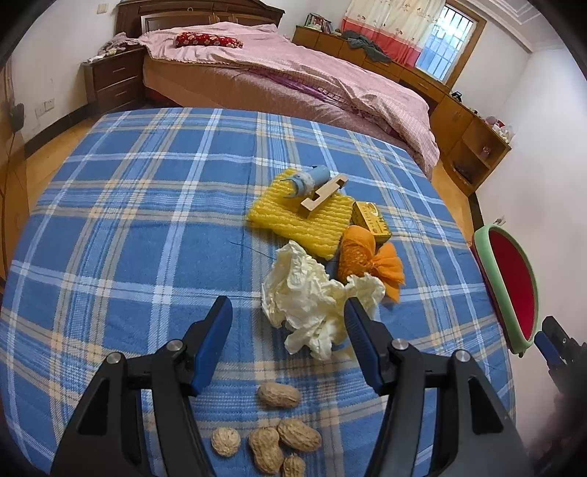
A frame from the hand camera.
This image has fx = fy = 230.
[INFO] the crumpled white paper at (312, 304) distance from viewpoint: 4 in.
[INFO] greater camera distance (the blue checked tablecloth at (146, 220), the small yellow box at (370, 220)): The small yellow box.
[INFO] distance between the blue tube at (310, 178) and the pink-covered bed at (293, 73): 34 in.
